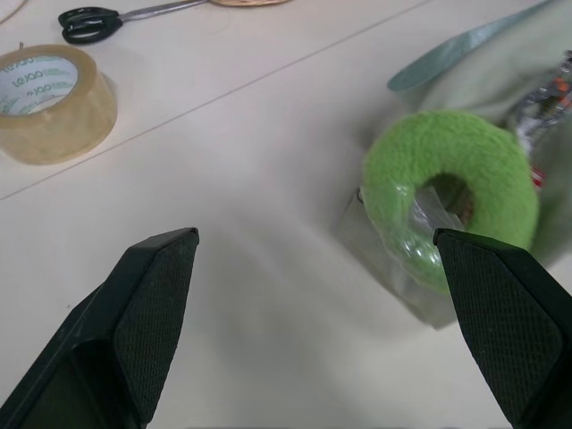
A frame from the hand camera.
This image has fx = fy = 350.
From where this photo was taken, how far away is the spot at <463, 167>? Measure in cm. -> 11.9 centimetres.
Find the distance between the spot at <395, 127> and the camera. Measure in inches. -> 5.0 inches.
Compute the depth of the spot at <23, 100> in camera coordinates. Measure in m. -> 0.284 metres.
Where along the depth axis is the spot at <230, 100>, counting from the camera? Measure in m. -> 0.326 metres.
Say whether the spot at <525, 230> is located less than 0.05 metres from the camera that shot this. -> Nope.
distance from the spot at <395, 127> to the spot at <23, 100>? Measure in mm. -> 304 millimetres.
